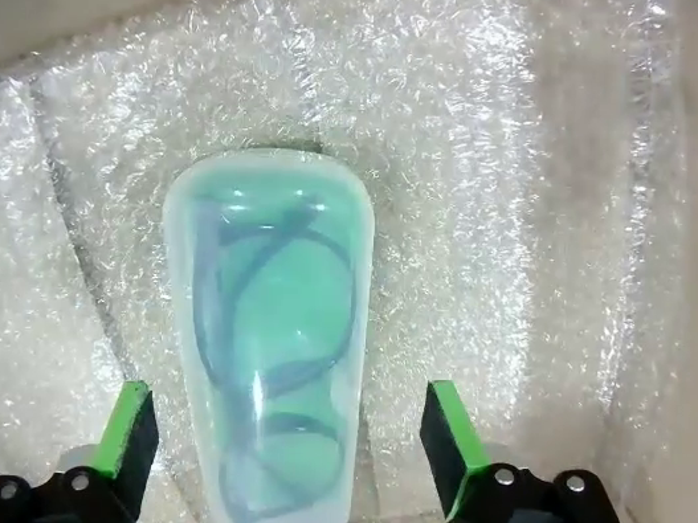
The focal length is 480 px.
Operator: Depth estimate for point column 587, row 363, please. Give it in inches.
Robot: Roughly 7.5 in
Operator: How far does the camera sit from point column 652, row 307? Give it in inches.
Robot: Roughly 6.7 in
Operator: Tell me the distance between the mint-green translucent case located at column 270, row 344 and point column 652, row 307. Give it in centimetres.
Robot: Roughly 15.1 cm
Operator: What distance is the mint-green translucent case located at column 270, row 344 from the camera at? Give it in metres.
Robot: Roughly 0.150 m
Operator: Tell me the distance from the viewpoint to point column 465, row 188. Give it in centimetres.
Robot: Roughly 15.7 cm
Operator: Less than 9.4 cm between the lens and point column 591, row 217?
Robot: No
